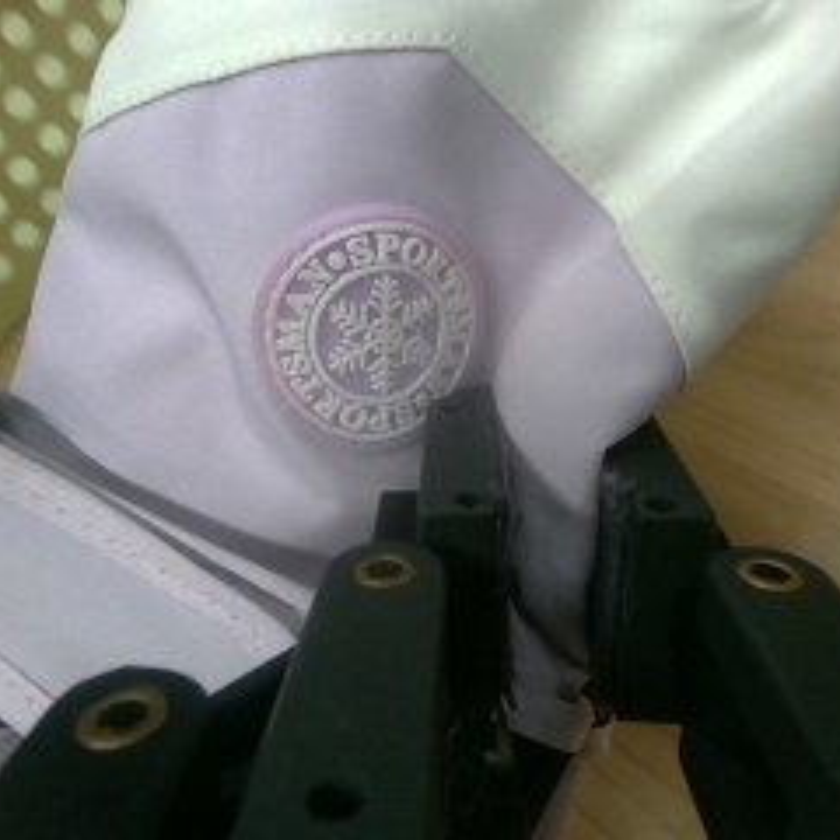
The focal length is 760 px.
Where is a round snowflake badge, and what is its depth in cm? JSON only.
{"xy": [369, 309], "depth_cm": 9.2}
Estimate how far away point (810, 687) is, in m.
0.057
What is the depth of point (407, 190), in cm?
8.8
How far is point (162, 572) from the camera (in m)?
0.086
